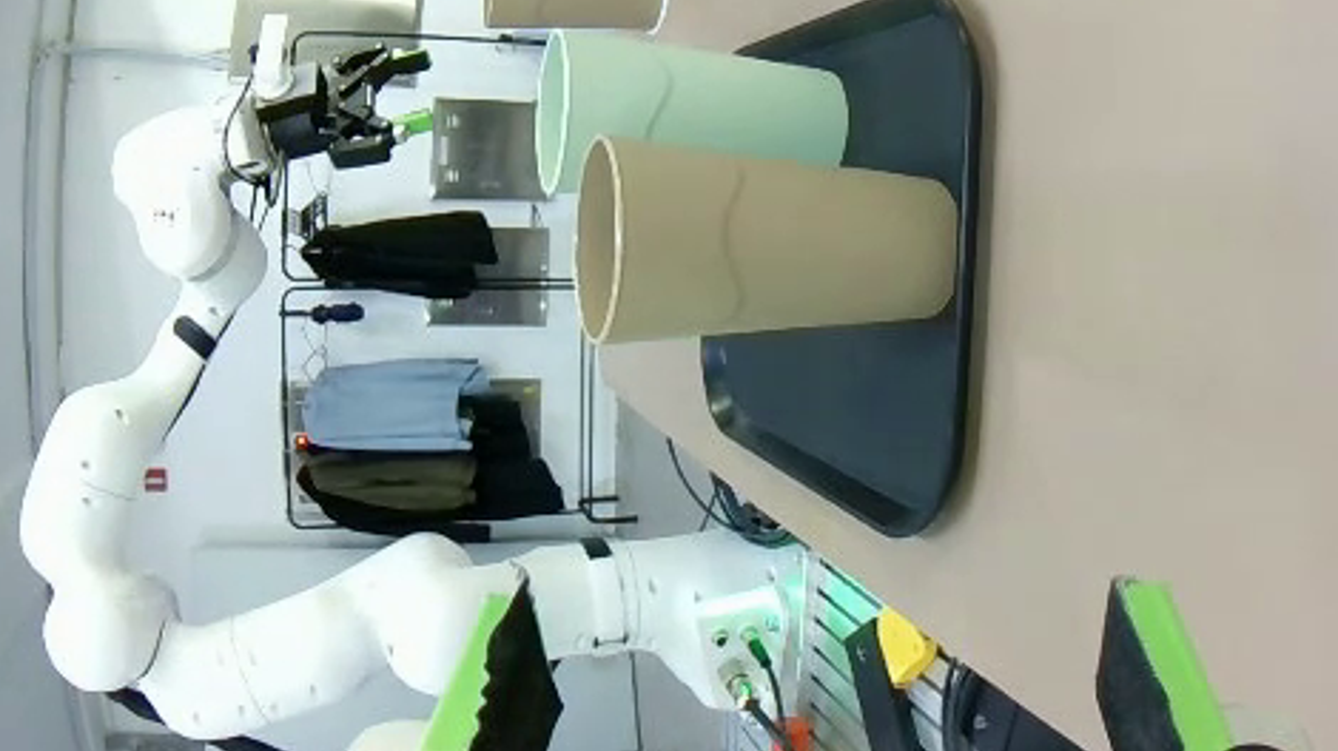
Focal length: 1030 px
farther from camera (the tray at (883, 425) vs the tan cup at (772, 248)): The tray
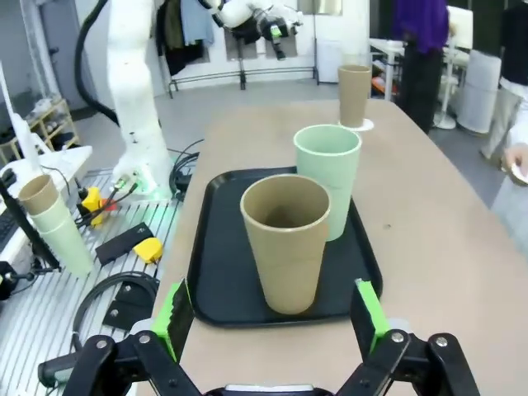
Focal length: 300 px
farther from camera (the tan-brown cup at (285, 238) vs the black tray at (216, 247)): The black tray
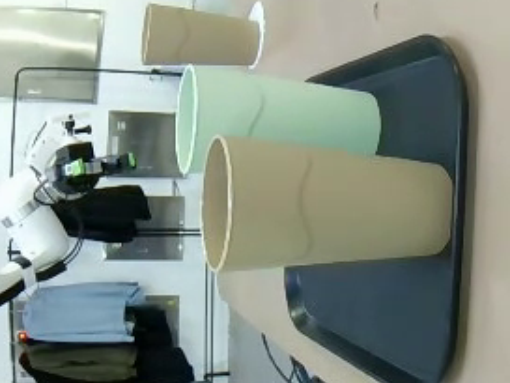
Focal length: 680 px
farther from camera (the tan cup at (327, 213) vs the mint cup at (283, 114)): The mint cup
